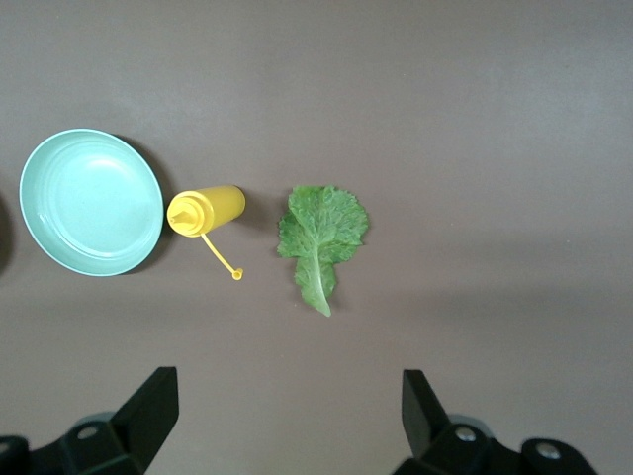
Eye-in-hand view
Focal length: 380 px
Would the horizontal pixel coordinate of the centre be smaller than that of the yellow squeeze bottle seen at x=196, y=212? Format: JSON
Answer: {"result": "no"}
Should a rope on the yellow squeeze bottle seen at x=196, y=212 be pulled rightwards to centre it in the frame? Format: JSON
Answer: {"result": "yes"}
